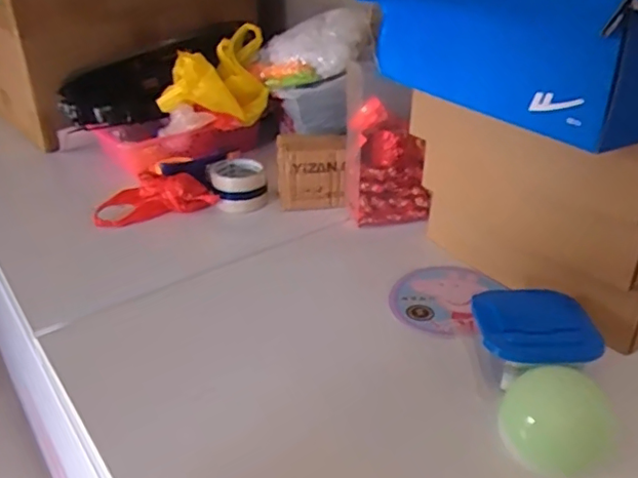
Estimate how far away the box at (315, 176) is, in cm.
94.6
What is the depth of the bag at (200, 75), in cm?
106.4
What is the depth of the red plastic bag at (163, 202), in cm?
93.0
